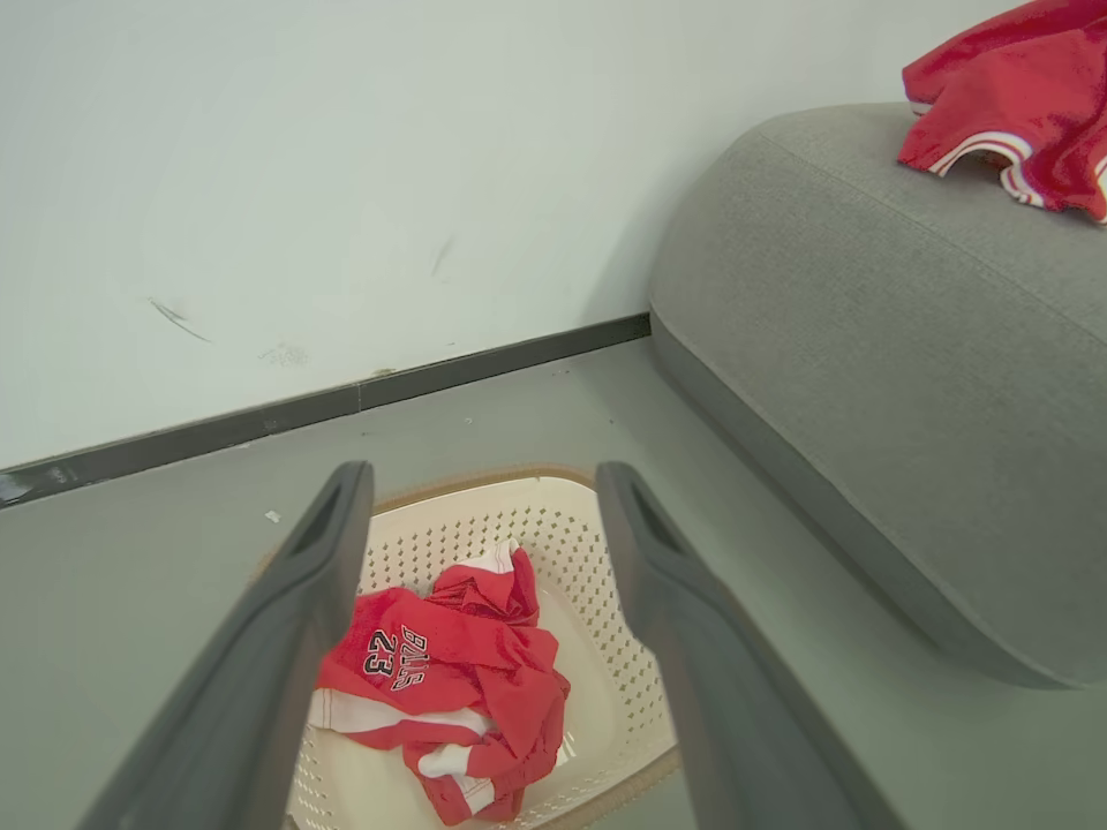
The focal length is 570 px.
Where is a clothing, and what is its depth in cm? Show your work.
Pixel: (443, 687)
Opposite edges: (403, 753), (534, 577)
Apparent size = √((534 − 403)² + (753 − 577)²) = 219 px
Physical size ≈ 16.4 cm
Distance from the camera = focal length × physical size ÷ apparent size = 570 × 16.4 ÷ 219 = 42.7 cm
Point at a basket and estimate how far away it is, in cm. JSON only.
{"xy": [529, 505], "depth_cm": 48.0}
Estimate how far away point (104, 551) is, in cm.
53.4
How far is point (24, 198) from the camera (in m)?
0.390
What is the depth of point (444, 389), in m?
0.732
